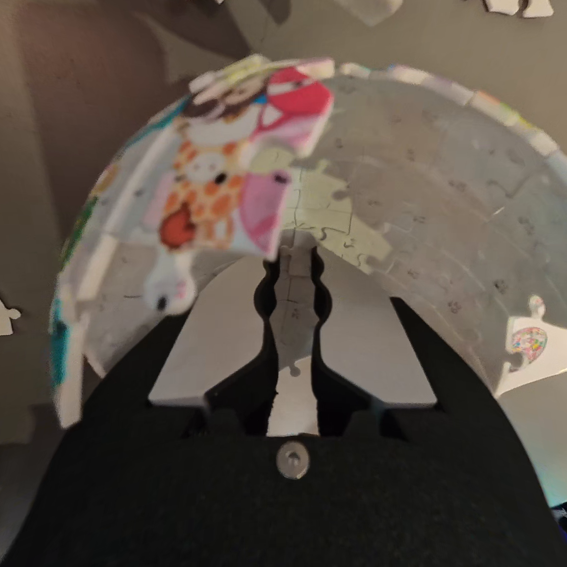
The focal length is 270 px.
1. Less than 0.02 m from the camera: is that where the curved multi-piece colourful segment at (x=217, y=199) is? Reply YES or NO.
NO
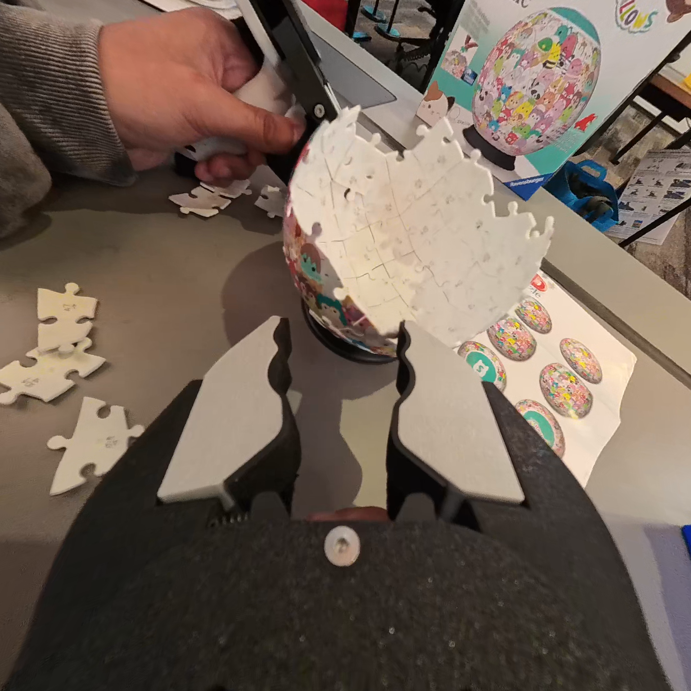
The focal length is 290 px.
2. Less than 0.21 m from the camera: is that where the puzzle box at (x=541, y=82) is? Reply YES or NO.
NO
